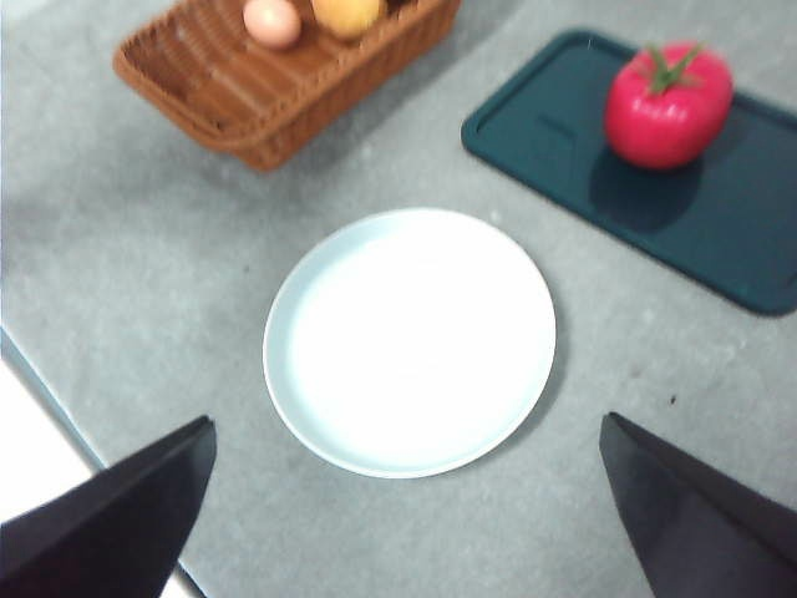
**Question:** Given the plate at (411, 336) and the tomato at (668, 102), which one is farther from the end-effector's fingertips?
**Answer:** the tomato

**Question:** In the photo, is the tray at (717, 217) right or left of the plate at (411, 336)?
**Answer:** right

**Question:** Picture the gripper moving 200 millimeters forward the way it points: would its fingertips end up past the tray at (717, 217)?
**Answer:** no

